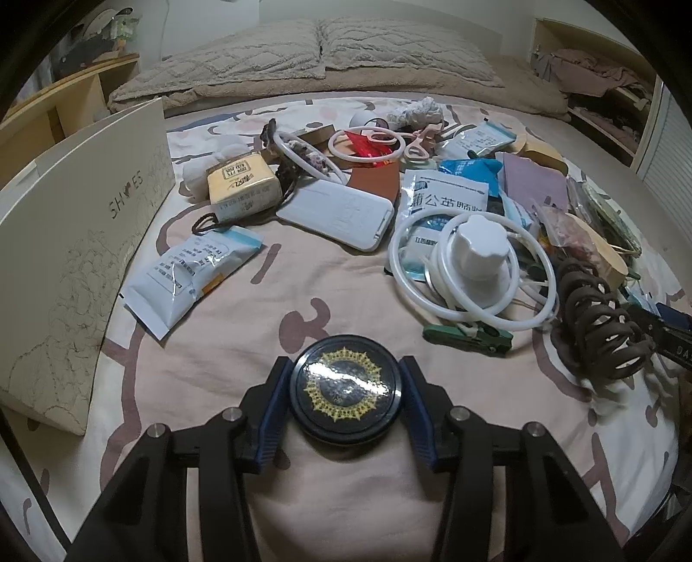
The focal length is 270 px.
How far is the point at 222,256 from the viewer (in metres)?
0.143

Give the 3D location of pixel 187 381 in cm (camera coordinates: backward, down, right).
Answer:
(-10.8, 4.4, -7.8)

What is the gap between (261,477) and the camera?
87 mm

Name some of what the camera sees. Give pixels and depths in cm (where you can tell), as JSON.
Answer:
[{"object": "cream shoe box", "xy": [65, 242]}, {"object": "green clip", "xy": [467, 340], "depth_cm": 12.2}, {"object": "round black tin", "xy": [346, 387], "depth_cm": 9.7}]

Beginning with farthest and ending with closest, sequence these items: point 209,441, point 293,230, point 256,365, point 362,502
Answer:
point 293,230, point 256,365, point 362,502, point 209,441

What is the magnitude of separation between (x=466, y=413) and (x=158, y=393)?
0.134 metres

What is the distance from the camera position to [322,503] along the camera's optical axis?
0.083 m

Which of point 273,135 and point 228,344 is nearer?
point 228,344

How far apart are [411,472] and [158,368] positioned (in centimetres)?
13.1

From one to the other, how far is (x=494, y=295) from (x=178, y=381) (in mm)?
162

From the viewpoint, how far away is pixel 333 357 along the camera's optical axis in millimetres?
104

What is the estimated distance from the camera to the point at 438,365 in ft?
0.398

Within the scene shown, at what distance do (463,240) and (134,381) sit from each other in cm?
17.7

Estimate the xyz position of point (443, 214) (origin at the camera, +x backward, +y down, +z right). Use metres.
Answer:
(-0.148, -0.047, 0.059)

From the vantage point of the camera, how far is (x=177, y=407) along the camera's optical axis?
0.323ft

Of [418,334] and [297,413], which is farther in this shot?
[418,334]

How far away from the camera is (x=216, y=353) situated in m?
0.120

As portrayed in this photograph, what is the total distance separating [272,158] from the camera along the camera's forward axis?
0.602 feet
